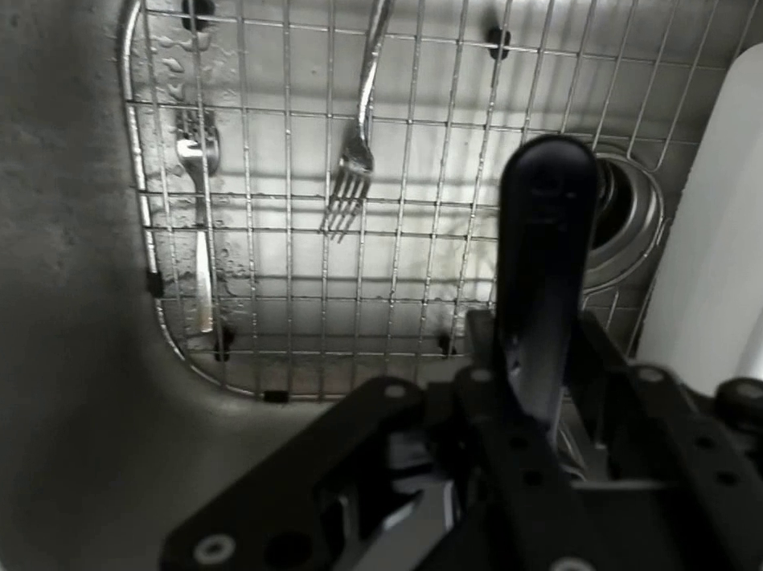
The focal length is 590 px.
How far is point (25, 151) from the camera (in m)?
0.289
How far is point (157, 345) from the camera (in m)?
0.466
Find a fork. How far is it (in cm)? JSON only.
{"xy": [189, 138], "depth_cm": 39.8}
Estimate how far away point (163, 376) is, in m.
0.472
